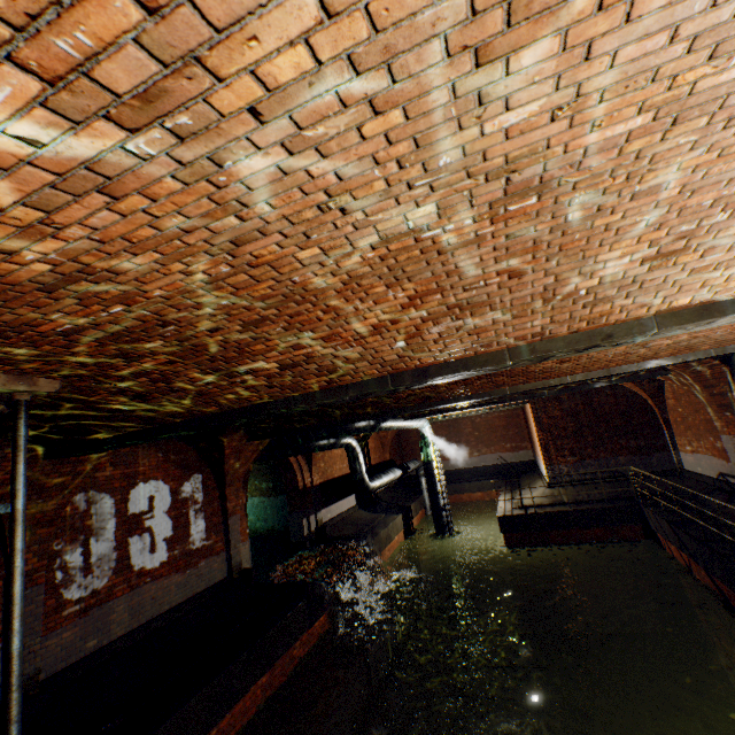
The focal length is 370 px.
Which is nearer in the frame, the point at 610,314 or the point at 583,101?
the point at 583,101

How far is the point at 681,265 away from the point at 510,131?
2143 mm

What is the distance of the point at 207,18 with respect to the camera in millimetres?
779

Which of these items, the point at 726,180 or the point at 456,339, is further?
the point at 456,339

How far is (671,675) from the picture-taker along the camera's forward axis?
448 inches

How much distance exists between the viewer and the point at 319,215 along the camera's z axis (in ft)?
5.43

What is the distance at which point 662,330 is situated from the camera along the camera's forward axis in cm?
327

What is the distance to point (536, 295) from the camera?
9.32 feet

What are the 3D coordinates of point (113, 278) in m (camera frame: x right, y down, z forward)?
(-1.30, -0.46, 1.88)

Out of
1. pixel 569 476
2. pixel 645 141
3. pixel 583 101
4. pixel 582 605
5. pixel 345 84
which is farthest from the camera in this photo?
pixel 569 476

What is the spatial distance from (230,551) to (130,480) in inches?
145

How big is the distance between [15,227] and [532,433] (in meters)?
21.7

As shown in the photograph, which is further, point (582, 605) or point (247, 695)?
point (582, 605)

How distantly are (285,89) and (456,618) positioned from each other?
2114 cm

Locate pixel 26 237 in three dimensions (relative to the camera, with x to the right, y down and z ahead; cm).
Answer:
(-131, -50, 142)

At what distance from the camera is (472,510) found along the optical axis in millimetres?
24641

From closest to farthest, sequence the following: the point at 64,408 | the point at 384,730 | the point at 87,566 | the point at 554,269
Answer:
the point at 554,269, the point at 64,408, the point at 87,566, the point at 384,730

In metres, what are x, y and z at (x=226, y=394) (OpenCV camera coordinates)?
(-1.65, 0.32, 4.30)

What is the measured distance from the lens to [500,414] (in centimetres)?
2691

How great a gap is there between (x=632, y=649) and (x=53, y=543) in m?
17.2

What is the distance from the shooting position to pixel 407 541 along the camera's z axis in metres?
17.6

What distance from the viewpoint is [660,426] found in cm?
1528

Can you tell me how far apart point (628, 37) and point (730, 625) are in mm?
12927
